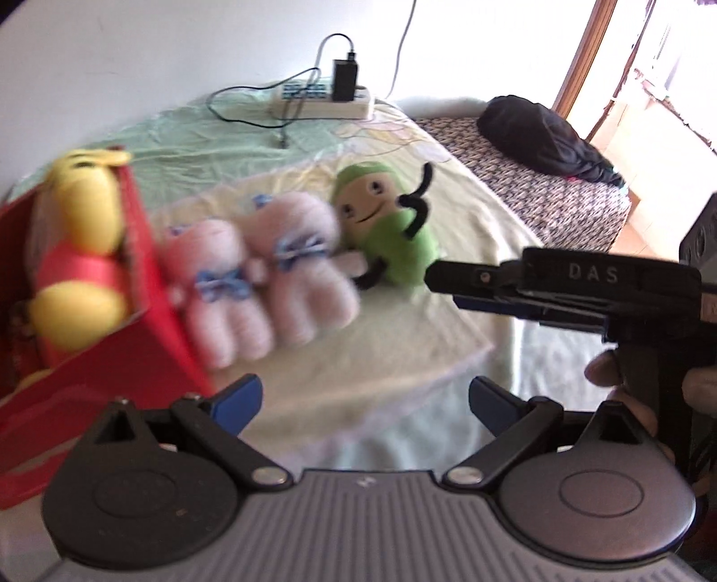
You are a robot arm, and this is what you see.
[request] Distance of the surface at (278, 43) relative to the surface at (103, 290)?
[reply] 611 mm
[request] please estimate depth for the surface at (103, 290)
[reply] 119 mm
[request] Looking at this photo, what's the depth of the surface at (104, 388)?
[reply] 126 mm
[request] How far away from the viewer does the surface at (454, 316) sit?
[reply] 299 mm
[request] Estimate the distance between the camera and the surface at (507, 50).
[reply] 726 mm
[request] does the camera sit more than 220 mm from the surface at (130, 110)
[reply] yes
[request] Please verify whether the lens is less than 900 mm from the surface at (638, 216).
[reply] no
